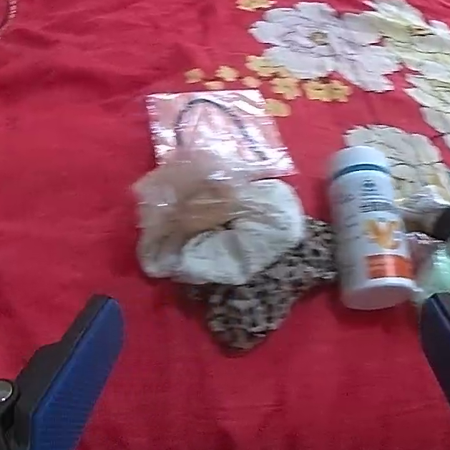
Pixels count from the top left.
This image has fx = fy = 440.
Query: In a Ken Burns effect going from the white pill bottle at (x=369, y=232) to the pink pouch, does the view drift right or left?
Result: Left.
Query: With x counting up from the image's left edge, would assigning the pink pouch's x to the white pill bottle at (x=369, y=232) by mistake give an x that is too small or too large?
Result: Too small.
Query: Reading the photo as a north-up map, which of the pink pouch or the white pill bottle at (x=369, y=232) would you reach first when walking in from its northern edge?
Result: The pink pouch.
